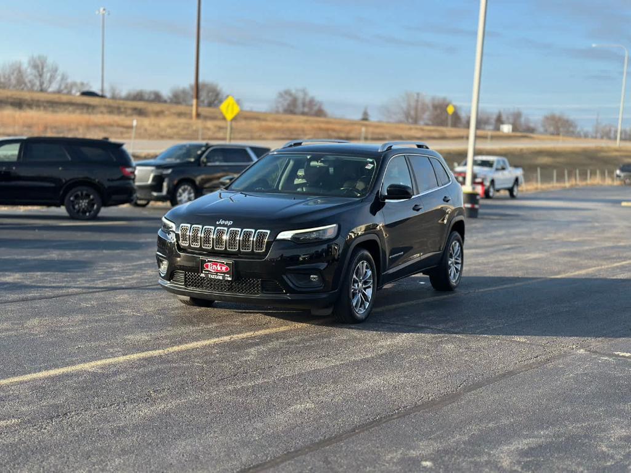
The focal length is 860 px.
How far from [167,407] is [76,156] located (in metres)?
14.1

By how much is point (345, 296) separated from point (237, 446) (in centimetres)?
328

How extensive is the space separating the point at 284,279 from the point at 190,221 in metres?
1.05

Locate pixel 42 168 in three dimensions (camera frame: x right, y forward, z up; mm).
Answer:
(-5750, 18217, 1444)

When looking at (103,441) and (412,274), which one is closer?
(103,441)

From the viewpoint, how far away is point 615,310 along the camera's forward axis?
9.50m

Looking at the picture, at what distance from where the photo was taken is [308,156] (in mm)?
9328

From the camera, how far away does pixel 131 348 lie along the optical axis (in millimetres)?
7027

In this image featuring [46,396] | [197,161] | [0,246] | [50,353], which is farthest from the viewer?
[197,161]

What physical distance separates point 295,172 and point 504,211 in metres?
18.1

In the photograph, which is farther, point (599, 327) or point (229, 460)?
point (599, 327)

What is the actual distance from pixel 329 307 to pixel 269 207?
1081 millimetres

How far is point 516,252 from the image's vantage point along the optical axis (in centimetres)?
1502

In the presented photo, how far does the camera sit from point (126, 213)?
69.4 ft

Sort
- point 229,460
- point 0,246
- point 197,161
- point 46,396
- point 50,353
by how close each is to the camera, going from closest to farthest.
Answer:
point 229,460, point 46,396, point 50,353, point 0,246, point 197,161

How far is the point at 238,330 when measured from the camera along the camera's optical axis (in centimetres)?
779

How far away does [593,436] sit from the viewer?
517cm

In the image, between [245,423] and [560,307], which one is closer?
[245,423]

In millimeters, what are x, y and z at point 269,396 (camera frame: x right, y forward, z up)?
(-306, 5793, -1071)

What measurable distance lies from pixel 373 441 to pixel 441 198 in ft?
18.5

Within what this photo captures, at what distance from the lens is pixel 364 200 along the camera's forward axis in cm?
848

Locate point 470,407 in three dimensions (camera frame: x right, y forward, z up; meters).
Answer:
(1.02, 5.67, -1.13)

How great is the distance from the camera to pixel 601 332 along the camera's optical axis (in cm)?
826
